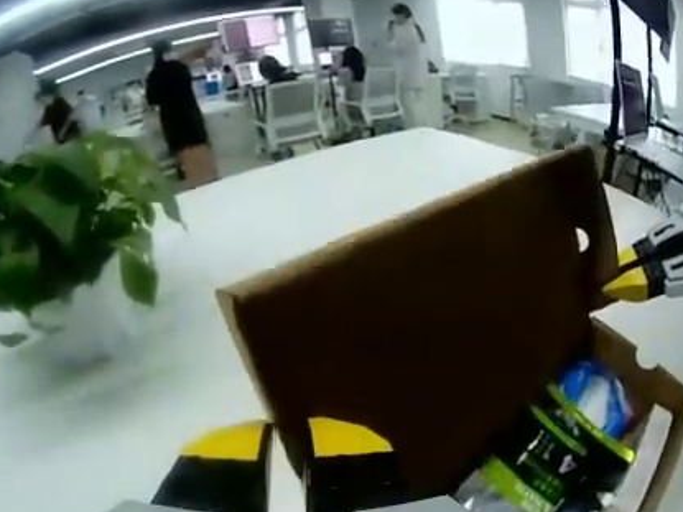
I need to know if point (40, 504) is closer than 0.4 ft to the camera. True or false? false
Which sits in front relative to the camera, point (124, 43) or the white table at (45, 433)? white table at (45, 433)
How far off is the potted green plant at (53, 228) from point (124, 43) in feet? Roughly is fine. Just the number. 20
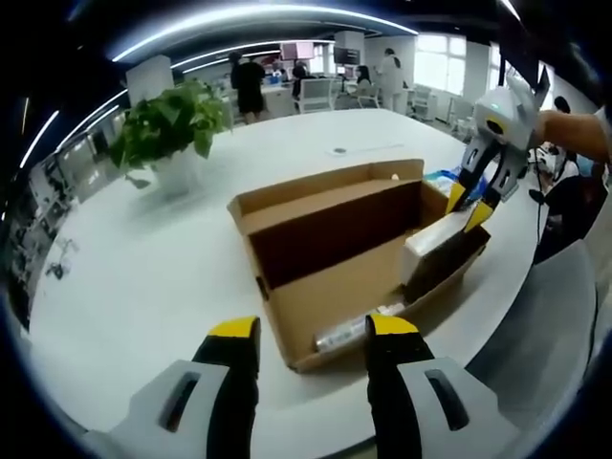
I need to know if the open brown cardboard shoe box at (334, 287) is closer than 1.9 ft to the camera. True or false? true
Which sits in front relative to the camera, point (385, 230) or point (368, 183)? point (385, 230)
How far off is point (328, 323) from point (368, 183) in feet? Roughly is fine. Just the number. 1
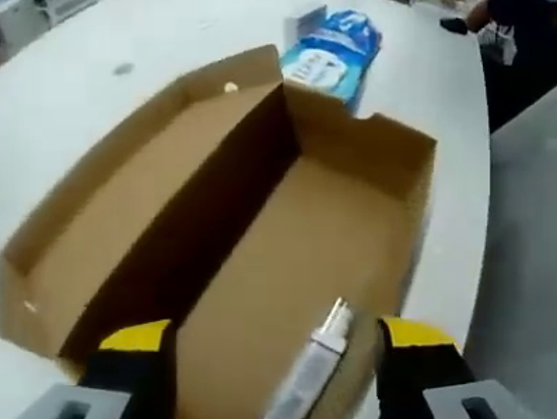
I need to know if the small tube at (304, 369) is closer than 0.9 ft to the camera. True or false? true
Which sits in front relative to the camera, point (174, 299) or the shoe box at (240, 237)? point (174, 299)
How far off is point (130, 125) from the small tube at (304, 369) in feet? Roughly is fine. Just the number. 1
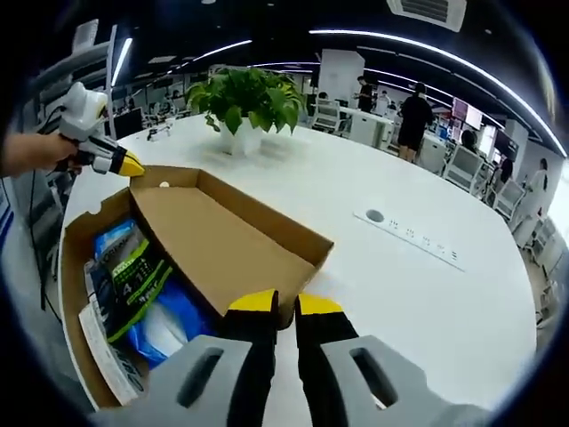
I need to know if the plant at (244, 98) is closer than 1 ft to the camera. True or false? false
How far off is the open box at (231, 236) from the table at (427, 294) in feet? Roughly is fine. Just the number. 1
